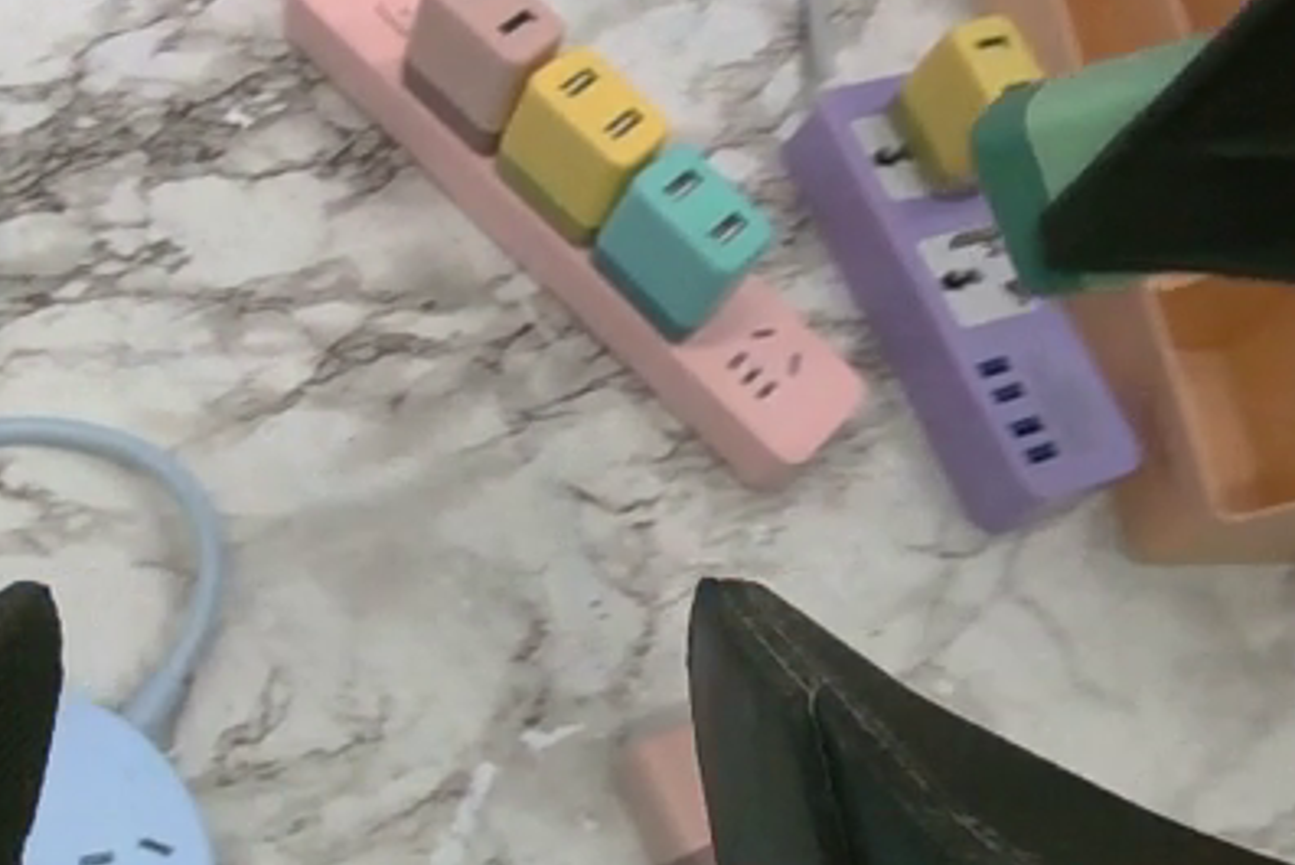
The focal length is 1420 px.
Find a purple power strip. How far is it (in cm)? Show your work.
Position in the image: (983, 350)
Edge pixels: (846, 90), (1066, 505)
Apparent size = √((1066 − 846)² + (505 − 90)²) = 470 px
Physical size ≈ 15.8 cm
Distance = focal length × physical size ÷ apparent size = 1420 × 15.8 ÷ 470 = 47.7 cm
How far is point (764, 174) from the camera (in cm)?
50.4
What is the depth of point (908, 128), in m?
0.477
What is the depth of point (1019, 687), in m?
0.443
